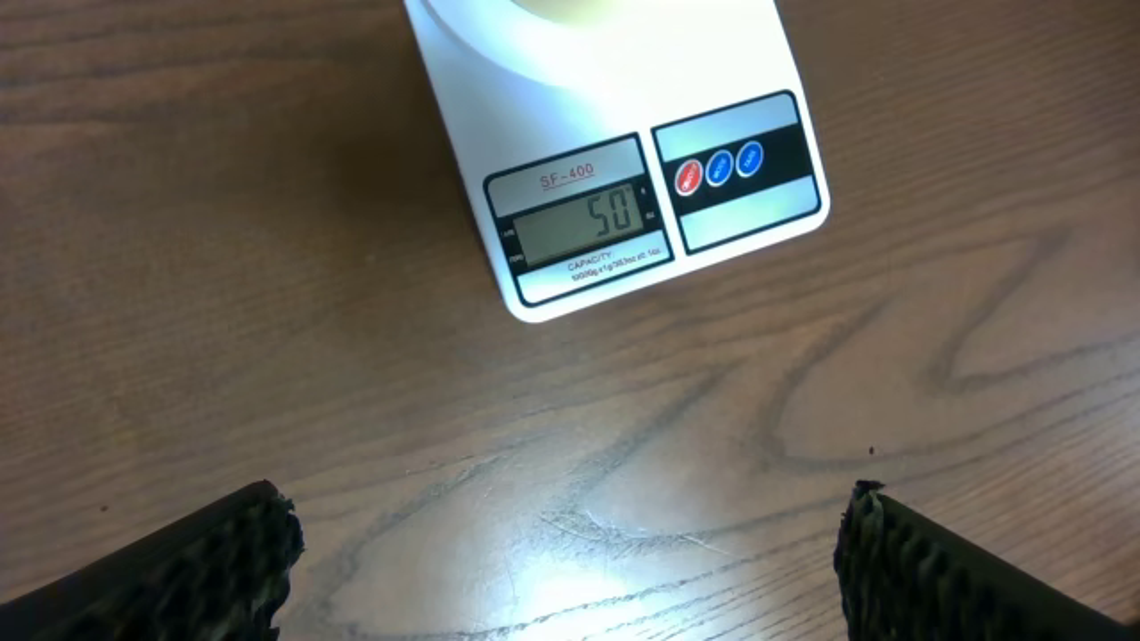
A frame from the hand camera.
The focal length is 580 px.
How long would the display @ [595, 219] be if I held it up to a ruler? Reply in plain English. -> I'd say 50mm.
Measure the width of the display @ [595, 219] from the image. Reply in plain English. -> Maybe 21mm.
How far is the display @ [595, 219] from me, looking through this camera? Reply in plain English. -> Approximately 239mm.
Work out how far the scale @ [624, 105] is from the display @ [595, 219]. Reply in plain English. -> Looks like 48mm.
